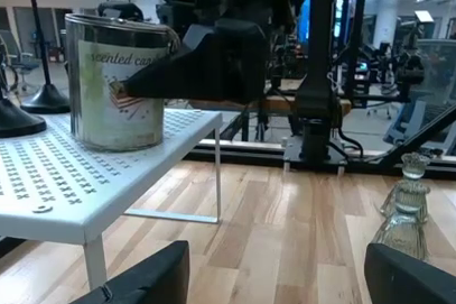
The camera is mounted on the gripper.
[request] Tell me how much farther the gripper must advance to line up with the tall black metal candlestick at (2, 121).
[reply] 0.260 meters
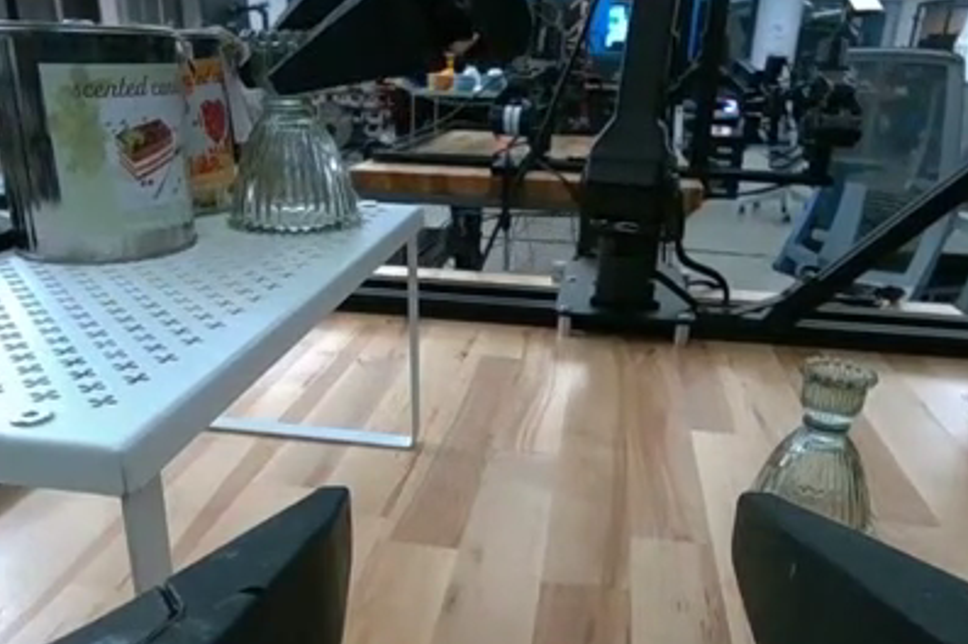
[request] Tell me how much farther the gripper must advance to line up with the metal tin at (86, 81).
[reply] 0.250 meters
